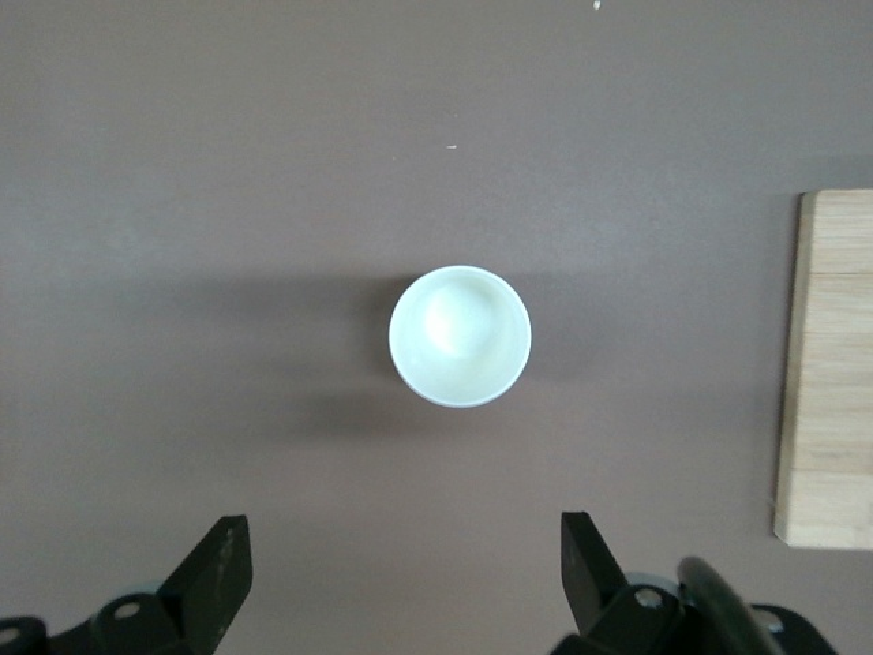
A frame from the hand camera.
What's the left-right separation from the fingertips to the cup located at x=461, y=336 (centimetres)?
Right by 3 cm
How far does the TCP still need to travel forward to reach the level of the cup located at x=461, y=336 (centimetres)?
20 cm
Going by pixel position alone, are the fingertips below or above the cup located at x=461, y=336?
Below
